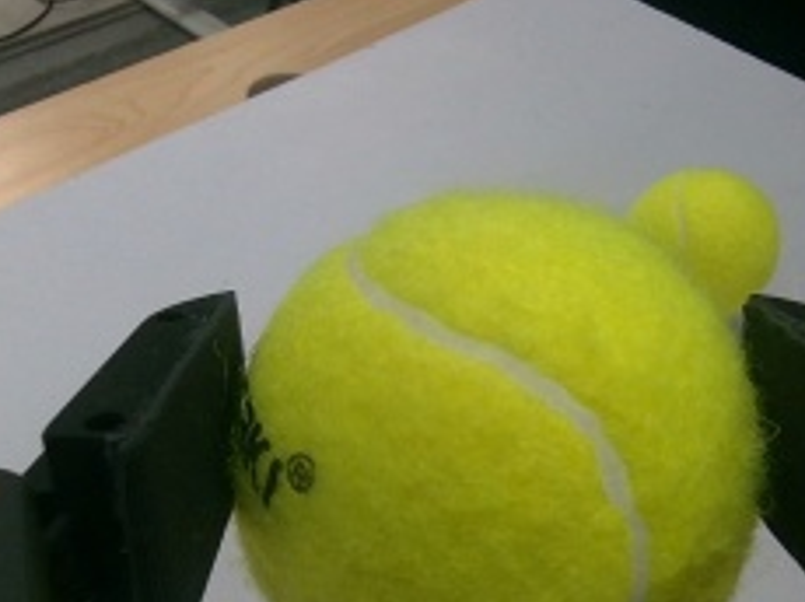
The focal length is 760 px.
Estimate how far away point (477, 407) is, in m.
0.081
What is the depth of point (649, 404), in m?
0.083
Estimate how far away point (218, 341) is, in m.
0.101
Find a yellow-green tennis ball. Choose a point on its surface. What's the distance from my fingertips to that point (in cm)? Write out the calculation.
Where the fingertips would meet: at (473, 380), depth ≈ 10.8 cm
Yellow-green tennis ball: at (498, 463), depth ≈ 8.1 cm
Forward = object depth − fingertip depth = 8.1 − 10.8 = -2.7 cm
Right of the fingertips ≈ 0.2 cm
Down from the fingertips ≈ 1.0 cm
Total distance = √(forward² + right² + down²) = √((-2.7)² + 0.2² + 1.0²) = 2.9 cm
